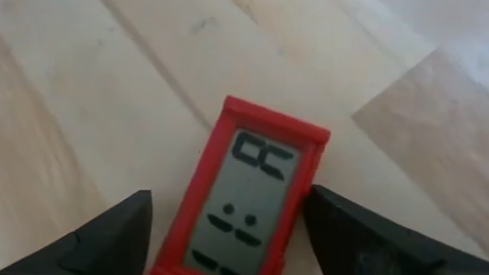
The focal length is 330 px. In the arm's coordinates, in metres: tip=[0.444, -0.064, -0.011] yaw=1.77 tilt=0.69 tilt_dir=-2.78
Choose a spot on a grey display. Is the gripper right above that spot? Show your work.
Grey display: pixel (246, 207)
Going straight down, the gripper lands at: (232, 201)
Gap right in the image ≈ 0.005 m
Gap up in the image ≈ -0.003 m
Image right, in the arm's axes = (cos(yaw), sin(yaw)) = (cos(1.77), sin(1.77)) = (-0.198, 0.980)
Image up, in the arm's axes = (-sin(yaw), cos(yaw)) = (-0.980, -0.198)
Move = gap right · image right + gap up · image up = 0.005 · (-0.198, 0.980) + (-0.003) · (-0.980, -0.198) = (0.002, 0.005) m
New position = tip + move = (0.444, -0.064) + (0.002, 0.005) = (0.446, -0.059) m
Length of the move = √(0.002² + 0.005²) = 0.005 m
Lined up (within 0.02 m)? 0.005 < 0.02, so yes
